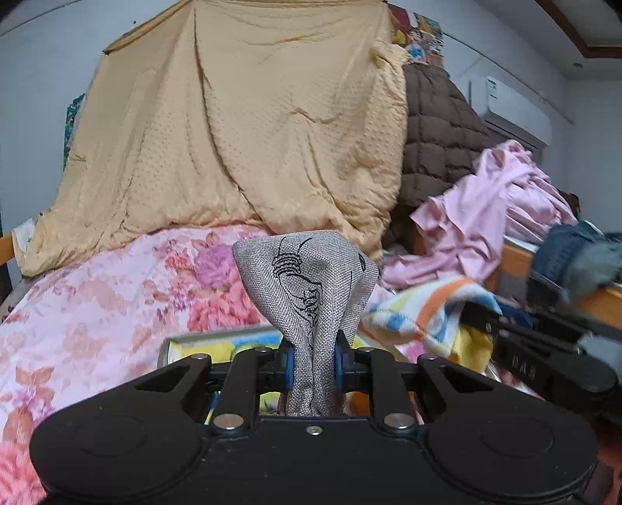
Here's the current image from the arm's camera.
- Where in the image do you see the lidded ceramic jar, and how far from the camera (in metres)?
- This photo doesn't show any lidded ceramic jar.
- If I'm looking through this camera, how far away is the spot at pixel x=181, y=308? Answer in metres. Reply in plain English.
- I'd say 0.546 metres.
- What is the depth value of the spot at pixel x=217, y=356? Answer in metres. Reply in plain English.
- 0.450 metres, roughly.
